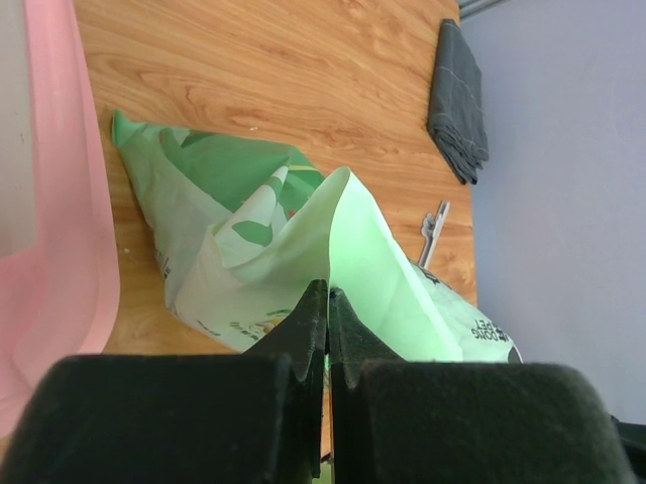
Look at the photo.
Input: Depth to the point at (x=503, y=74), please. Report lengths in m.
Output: 0.784m
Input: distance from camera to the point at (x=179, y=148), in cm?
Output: 28.9cm
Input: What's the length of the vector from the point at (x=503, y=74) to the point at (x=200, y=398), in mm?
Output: 907mm
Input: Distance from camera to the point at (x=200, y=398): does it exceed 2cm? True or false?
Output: true
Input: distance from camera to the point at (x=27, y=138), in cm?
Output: 23.6cm
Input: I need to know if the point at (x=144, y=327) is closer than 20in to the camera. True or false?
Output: true
